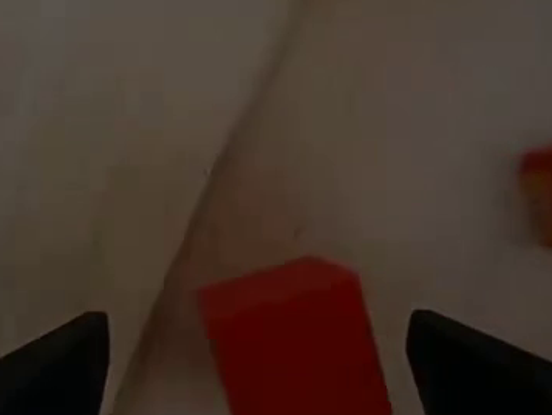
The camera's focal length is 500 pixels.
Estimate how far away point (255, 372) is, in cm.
9.2
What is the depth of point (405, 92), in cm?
11.8
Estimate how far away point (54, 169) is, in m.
0.11
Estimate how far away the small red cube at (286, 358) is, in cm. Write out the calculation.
True span ≈ 2.9 cm
Opposite edges: (222, 378), (372, 333)
Apparent span = √((372 - 222)² + (378 - 333)²) = 157 px
Distance = focal length · true span / apparent span = 500 · 2.9 / 157 = 9.2 cm
